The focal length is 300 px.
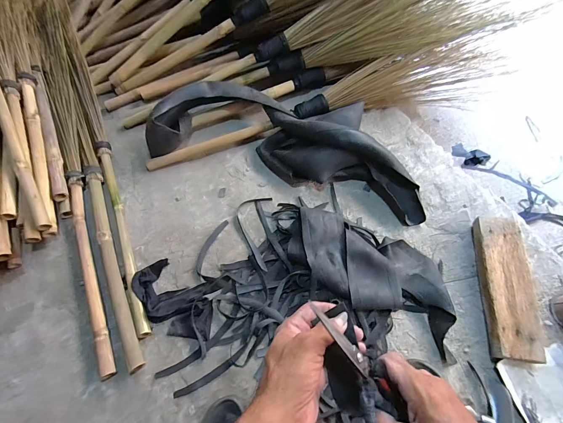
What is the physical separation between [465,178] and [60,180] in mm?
1129

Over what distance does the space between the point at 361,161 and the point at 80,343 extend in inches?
31.68

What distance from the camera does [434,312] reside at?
670 mm

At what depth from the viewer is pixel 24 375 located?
65.1 centimetres

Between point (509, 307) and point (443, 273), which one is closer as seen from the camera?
point (509, 307)

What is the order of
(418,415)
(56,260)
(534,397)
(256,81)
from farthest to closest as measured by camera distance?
(256,81), (56,260), (534,397), (418,415)

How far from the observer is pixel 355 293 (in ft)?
2.094

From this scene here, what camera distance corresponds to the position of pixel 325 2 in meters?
0.903

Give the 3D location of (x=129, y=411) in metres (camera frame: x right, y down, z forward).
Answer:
(-0.308, 0.404, 0.609)

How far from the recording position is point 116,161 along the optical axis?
0.917 meters

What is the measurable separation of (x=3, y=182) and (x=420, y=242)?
1.097 metres

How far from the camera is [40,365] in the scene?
2.165 ft

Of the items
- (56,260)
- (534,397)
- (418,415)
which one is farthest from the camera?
(56,260)

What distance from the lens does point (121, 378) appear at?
25.09 inches

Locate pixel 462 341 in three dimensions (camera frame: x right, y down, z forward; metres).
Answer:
(0.400, 0.288, 0.665)

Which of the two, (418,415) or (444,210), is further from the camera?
(444,210)

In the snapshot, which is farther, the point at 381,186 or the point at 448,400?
the point at 381,186

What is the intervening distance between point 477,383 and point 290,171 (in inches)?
25.17

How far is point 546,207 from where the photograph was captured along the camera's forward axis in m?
1.153

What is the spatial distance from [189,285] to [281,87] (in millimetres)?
692

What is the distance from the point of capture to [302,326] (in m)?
0.342

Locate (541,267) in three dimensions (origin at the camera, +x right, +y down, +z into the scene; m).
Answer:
(0.628, 0.135, 0.727)

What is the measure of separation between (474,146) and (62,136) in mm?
1556
